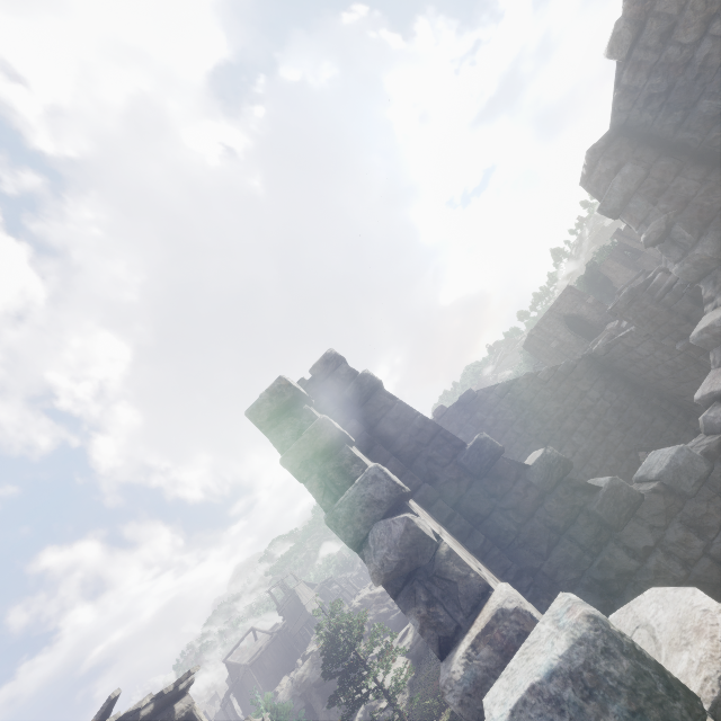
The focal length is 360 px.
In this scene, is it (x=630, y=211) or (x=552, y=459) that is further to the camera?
(x=630, y=211)

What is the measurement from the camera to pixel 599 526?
5395 mm

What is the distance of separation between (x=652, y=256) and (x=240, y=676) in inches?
3622

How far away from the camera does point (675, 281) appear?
10031 millimetres

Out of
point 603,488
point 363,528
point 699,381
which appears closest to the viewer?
point 363,528

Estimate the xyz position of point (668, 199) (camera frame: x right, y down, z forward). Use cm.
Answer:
(603, -314, 706)

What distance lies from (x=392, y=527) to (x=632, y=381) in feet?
51.1

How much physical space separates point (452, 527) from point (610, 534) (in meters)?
2.28

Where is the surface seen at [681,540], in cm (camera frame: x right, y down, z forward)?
(457, 256, 514)

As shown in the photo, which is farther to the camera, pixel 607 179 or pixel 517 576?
pixel 607 179

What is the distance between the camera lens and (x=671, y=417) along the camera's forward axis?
13.8 metres

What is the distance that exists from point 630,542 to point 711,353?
12.8 ft

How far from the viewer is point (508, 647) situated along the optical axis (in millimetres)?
2234

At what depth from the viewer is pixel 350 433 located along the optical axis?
253 inches

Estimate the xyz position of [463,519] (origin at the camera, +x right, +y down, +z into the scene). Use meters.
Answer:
(1.60, 2.47, 5.59)

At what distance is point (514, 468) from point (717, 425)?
3.13m

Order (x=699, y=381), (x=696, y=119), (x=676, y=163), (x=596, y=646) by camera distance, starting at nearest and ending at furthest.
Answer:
1. (x=596, y=646)
2. (x=696, y=119)
3. (x=676, y=163)
4. (x=699, y=381)

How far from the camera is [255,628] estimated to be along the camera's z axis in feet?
172

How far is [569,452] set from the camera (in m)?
14.1

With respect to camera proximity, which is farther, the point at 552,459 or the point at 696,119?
the point at 696,119

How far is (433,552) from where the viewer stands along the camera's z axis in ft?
9.81

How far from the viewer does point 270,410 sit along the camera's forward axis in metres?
4.91

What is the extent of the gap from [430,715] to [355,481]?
26.5 m
